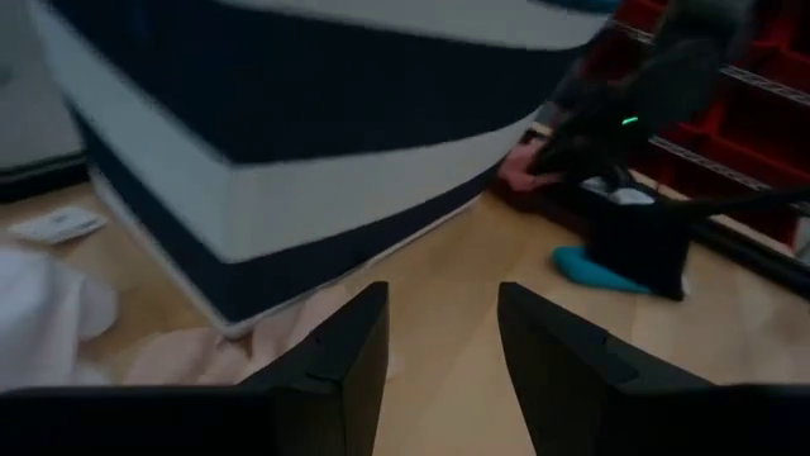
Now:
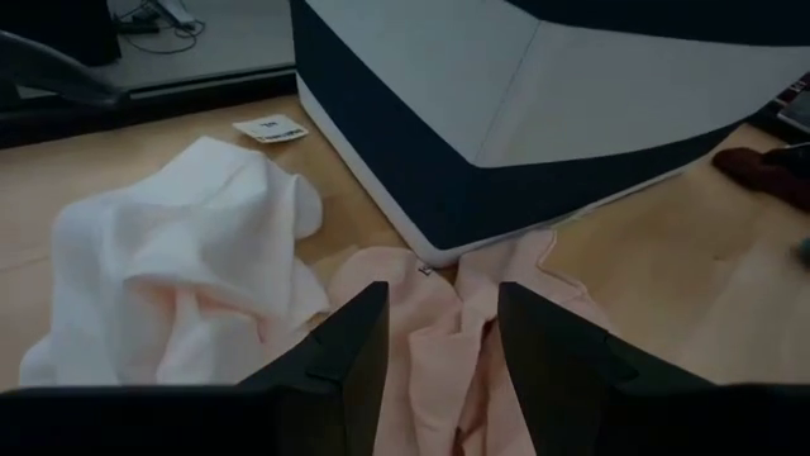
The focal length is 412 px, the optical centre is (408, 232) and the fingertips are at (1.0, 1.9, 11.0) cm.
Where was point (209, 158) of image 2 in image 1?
out of view
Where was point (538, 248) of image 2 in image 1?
[324, 307]
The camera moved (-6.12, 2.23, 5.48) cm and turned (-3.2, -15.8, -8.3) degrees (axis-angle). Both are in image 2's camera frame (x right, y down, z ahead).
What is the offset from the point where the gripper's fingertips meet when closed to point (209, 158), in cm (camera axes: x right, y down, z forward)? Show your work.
Match in image 1: out of view, so can't triangulate
Estimated depth ≈ 24.0 cm
Right of the camera = (x - centre x) × depth / focal length = (209 - 408) × 24.0 / 412 = -11.6 cm
Down from the camera = (y - centre y) × depth / focal length = (158 - 232) × 24.0 / 412 = -4.3 cm
Offset = (right, down, depth) - fingertips = (-11.6, -4.3, 24.0) - (1.0, 1.9, 11.0) = (-12.6, -6.2, 13.0) cm
Between the fingers? no
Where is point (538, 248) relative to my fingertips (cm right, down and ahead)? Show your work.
Match in image 1: (324, 307)
Lens distortion: small
With the camera's turn undone = (324, 307) rotated by (3.2, 15.8, 8.3) degrees = (431, 278)
Disparity in x = 431 - 538 = -107 px
Pixels from centre = 431 - 408 = 23 px
Depth = (focal length × move right - pixels from centre × move ahead) / disparity = (412 × (-6.12) - 23 × 5.48) / (-107) = (-2521.44 - 126.04) / (-107) = -2647.48 / (-107) = 24.7 cm
Right of the camera = (x - centre x) × depth / focal length = (538 - 408) × 24.7 / 412 = 7.8 cm
Down from the camera = (y - centre y) × depth / focal length = (248 - 232) × 24.7 / 412 = 1.0 cm
Offset = (right, down, depth) - fingertips = (7.8, 1.0, 24.7) - (1.0, 1.9, 11.0) = (6.8, -0.9, 13.7) cm
Between the fingers? no
